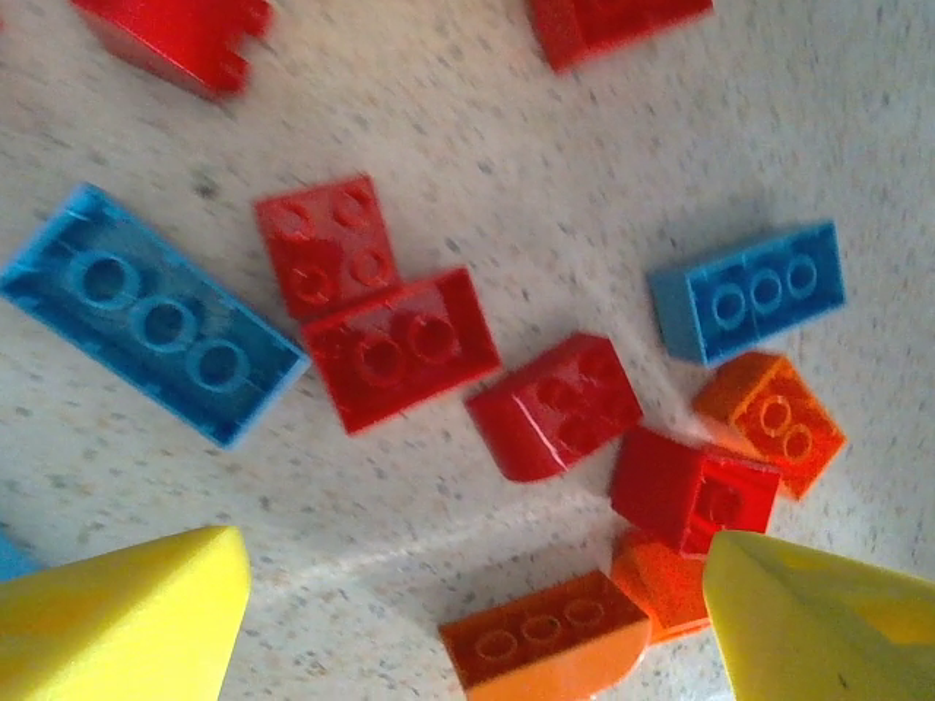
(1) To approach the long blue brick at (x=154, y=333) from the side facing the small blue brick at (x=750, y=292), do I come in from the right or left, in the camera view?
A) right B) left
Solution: A
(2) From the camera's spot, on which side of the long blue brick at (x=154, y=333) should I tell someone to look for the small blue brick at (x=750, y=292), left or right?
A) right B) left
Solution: A
